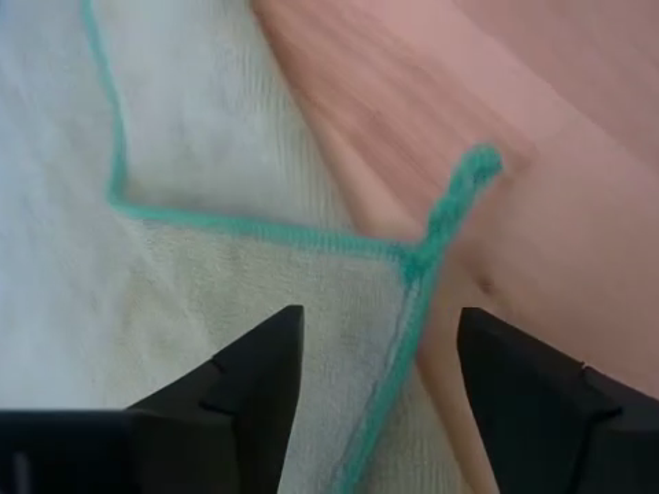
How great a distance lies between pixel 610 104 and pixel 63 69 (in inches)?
9.37

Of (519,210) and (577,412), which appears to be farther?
(519,210)

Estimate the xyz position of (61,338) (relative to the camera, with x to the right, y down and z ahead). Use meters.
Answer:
(-0.148, 0.050, 0.247)

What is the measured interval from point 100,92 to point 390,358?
0.583 feet

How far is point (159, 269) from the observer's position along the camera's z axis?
0.19m

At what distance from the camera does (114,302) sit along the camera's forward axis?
0.21 metres

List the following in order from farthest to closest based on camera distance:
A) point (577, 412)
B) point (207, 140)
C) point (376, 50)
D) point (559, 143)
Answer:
1. point (207, 140)
2. point (376, 50)
3. point (559, 143)
4. point (577, 412)

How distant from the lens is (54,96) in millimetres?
230

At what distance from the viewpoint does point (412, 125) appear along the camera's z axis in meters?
0.13

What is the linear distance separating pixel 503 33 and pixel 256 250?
0.335ft

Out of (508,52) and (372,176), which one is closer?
(508,52)

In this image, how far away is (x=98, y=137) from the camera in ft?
0.69

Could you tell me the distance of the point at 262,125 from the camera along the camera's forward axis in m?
0.15

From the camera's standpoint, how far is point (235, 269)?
167mm

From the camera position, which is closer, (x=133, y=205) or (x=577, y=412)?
(x=577, y=412)

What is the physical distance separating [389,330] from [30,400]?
25.5 centimetres

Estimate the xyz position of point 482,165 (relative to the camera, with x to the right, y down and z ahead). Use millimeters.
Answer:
(40, -22, 116)

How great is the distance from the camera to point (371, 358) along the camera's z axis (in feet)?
0.45

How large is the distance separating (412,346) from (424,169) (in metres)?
0.05

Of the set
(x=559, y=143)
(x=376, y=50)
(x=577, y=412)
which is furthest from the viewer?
(x=376, y=50)

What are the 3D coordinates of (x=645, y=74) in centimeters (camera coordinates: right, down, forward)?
(7.0, -3.8, 9.5)

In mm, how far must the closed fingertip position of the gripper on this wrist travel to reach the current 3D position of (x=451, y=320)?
25

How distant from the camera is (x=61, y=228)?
23.7 cm

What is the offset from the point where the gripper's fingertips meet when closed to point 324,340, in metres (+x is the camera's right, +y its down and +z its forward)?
(-0.015, 0.011, 0.037)

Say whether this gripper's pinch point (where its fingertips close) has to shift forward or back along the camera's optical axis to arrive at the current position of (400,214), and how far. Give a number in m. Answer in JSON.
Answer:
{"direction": "forward", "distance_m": 0.020}

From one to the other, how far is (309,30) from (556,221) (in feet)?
0.31

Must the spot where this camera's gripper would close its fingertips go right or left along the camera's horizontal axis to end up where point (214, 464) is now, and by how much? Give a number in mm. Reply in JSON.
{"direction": "left", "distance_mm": 26}
